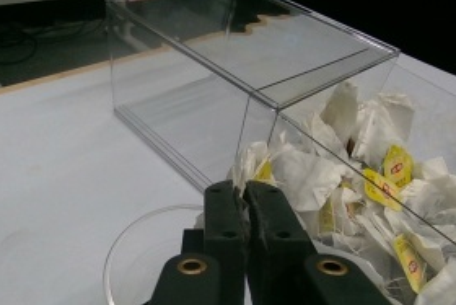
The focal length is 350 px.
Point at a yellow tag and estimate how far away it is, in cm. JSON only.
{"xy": [412, 263], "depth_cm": 20.5}
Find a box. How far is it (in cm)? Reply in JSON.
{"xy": [230, 46], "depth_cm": 40.9}
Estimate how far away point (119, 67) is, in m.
0.32
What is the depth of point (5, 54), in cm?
167.7
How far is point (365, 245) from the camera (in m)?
0.22
